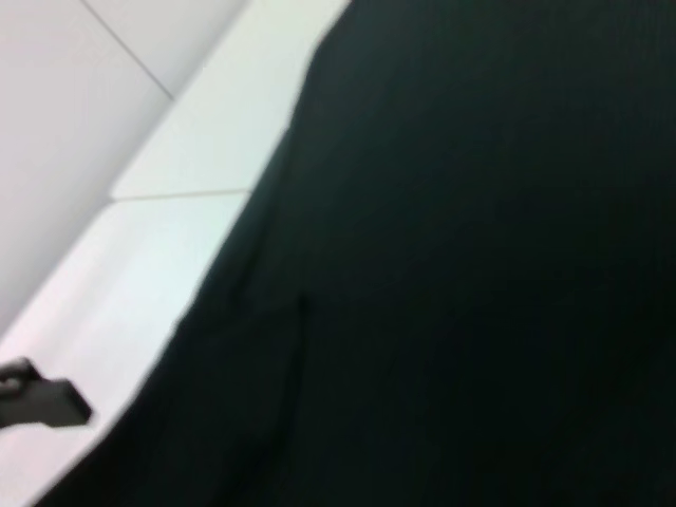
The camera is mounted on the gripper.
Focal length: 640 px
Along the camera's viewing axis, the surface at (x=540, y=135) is 402 mm out.
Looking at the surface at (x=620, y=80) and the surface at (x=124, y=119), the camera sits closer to the surface at (x=620, y=80).
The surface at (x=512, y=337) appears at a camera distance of 319 mm.
